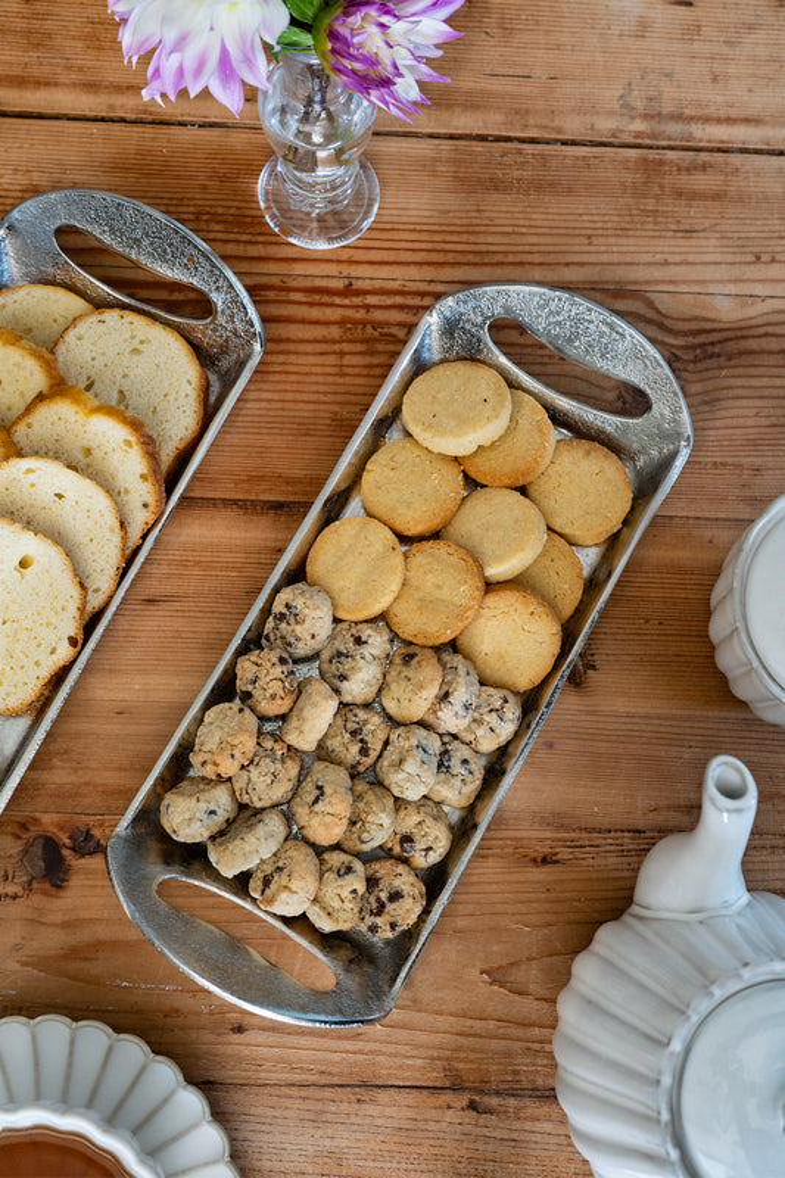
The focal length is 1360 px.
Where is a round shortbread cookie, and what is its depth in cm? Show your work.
Position in the image: (457, 407)
Edge pixels: (402, 417), (510, 398)
Size in the image = sqrt((510 - 402)^2 + (417 - 398)^2) = 110 px
Actual size ≈ 5.4 cm
Depth = focal length * actual size / size in the image = 1360 * 5.4 / 110 = 66.8 cm
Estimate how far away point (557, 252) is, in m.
0.75
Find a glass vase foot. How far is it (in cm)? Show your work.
Position in the image: (317, 211)
Edge pixels: (259, 203), (376, 211)
Size in the image = sqrt((376 - 259)^2 + (211 - 203)^2) = 117 px
Actual size ≈ 6.3 cm
Depth = focal length * actual size / size in the image = 1360 * 6.3 / 117 = 73.2 cm
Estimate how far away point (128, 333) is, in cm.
70.4
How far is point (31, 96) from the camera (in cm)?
74.5
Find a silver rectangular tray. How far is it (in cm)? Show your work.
Position in the image: (338, 496)
Edge pixels: (214, 991), (603, 314)
Size in the image = sqrt((603 - 214)^2 + (991 - 314)^2) = 781 px
Actual size ≈ 38.7 cm
Depth = focal length * actual size / size in the image = 1360 * 38.7 / 781 = 67.4 cm
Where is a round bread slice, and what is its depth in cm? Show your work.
Position in the image: (97, 451)
Edge pixels: (36, 398), (162, 508)
Size in the image = sqrt((162 - 36)^2 + (508 - 398)^2) = 167 px
Actual size ≈ 8.4 cm
Depth = focal length * actual size / size in the image = 1360 * 8.4 / 167 = 68.4 cm
